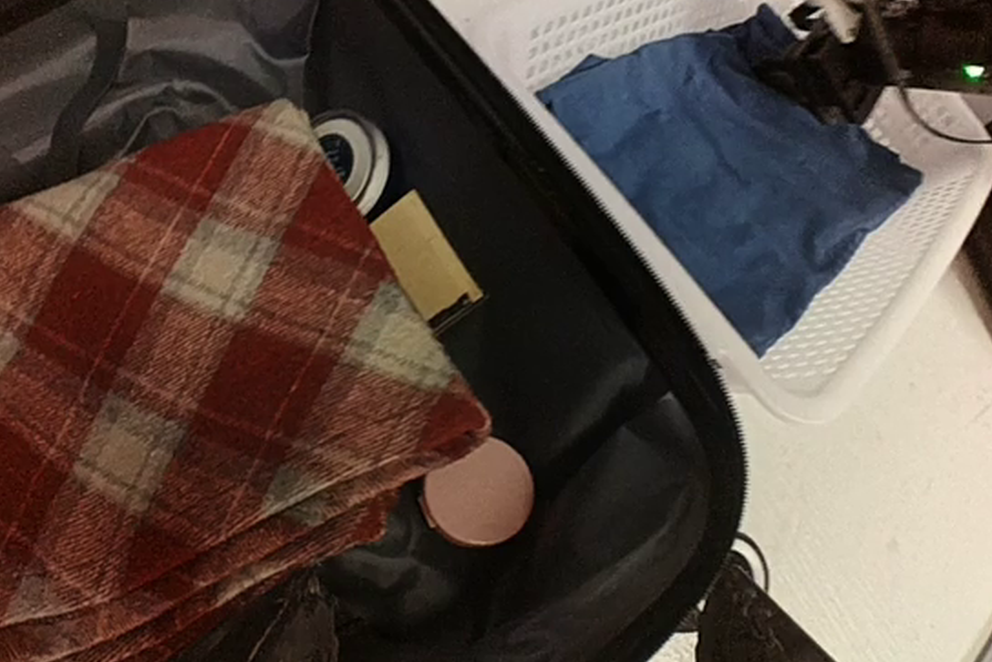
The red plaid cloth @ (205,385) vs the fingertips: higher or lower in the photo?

higher

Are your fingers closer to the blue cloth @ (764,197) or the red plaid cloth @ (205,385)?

the red plaid cloth

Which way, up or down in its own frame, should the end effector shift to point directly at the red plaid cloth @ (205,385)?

down

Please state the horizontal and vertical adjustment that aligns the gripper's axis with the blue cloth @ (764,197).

16.6 cm right, then 3.2 cm down

